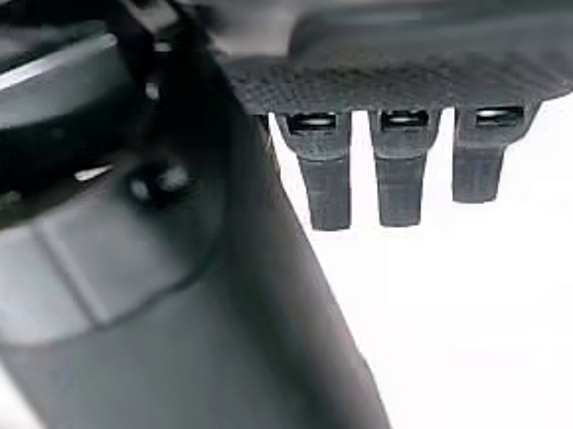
(1) what depth is point <299, 60> at
Solution: Around 66 mm.
(2) Please estimate how far point <299, 60> lies from point <12, 309>.
Solution: Around 39 mm.
(3) From where this photo was taken, how far away is point <48, 392>?
Solution: Around 66 mm.
(4) Say the depth of point <12, 309>.
Solution: Around 61 mm.
(5) Tell me which of point <356, 374> and point <74, 364> is more distant from the lens.
Solution: Point <356, 374>.
(6) Judge whether point <336, 426> lies more than 40 mm away from the camera. Yes or no?
Solution: Yes.
(7) Report the depth value at point <522, 87>.
Solution: Around 74 mm.
